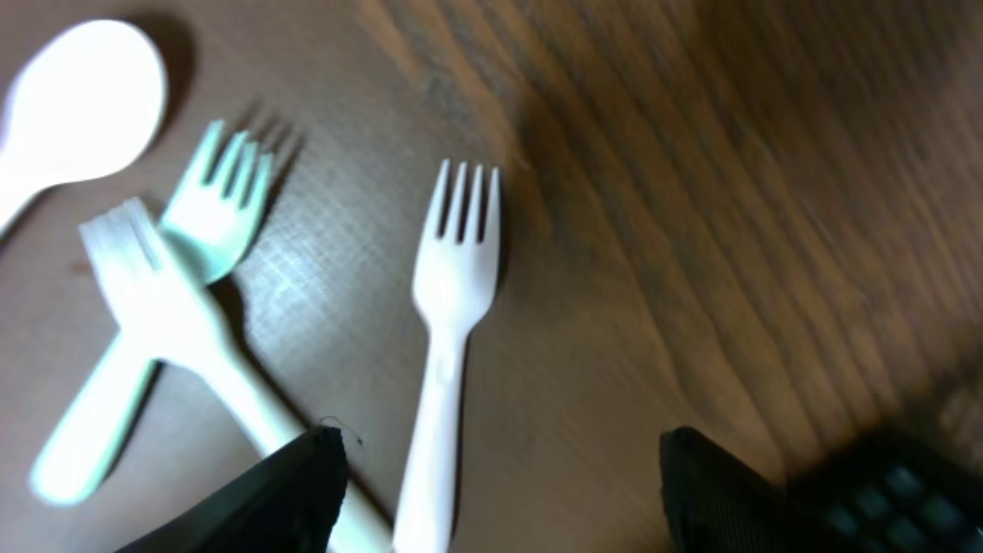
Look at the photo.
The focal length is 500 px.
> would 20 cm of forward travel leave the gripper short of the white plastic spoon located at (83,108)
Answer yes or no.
no
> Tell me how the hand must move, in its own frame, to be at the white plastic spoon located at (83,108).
left: 11.7 cm; up: 5.4 cm; forward: 7.6 cm
